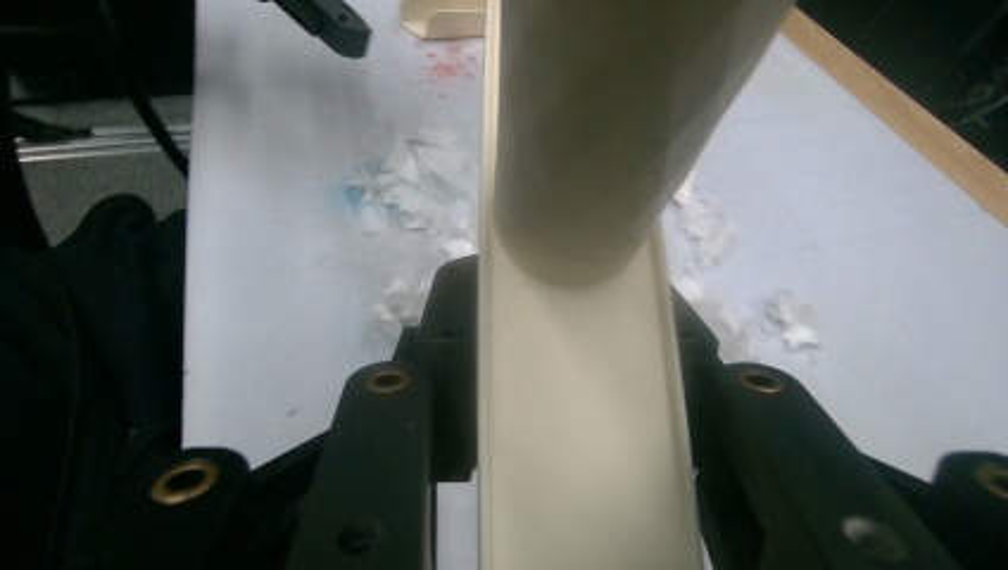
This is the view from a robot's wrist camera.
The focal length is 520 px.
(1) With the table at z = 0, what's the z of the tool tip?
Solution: 11.9 cm
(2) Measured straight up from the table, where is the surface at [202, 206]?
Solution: 0.0 cm
